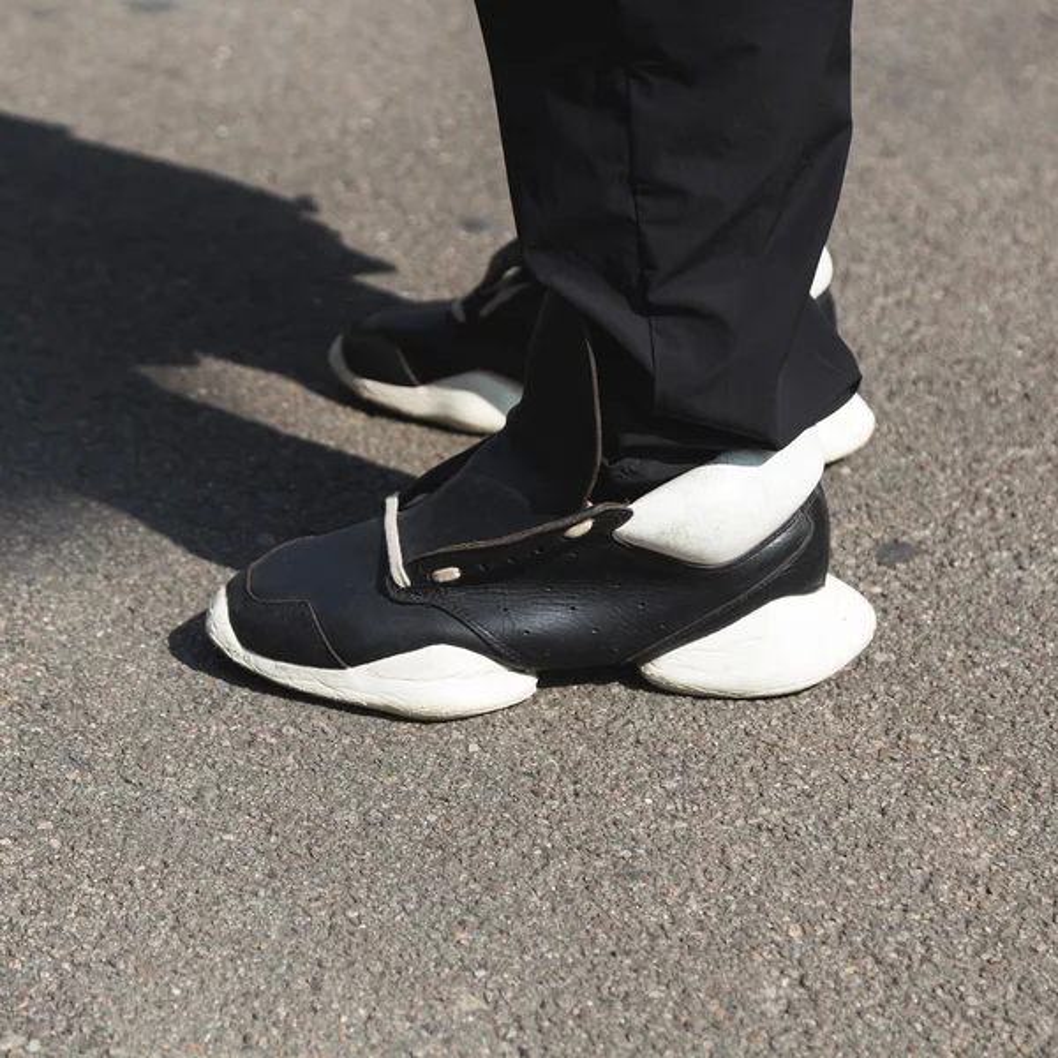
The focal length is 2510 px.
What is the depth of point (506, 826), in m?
1.102
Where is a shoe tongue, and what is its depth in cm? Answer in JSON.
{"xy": [521, 454], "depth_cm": 114.1}
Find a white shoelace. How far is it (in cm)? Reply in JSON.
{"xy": [394, 542], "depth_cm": 115.6}
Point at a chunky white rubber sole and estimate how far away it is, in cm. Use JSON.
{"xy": [693, 667], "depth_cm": 116.6}
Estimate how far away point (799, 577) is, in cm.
116.6
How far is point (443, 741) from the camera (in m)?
1.153
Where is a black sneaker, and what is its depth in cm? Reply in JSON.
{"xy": [558, 588], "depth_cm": 114.4}
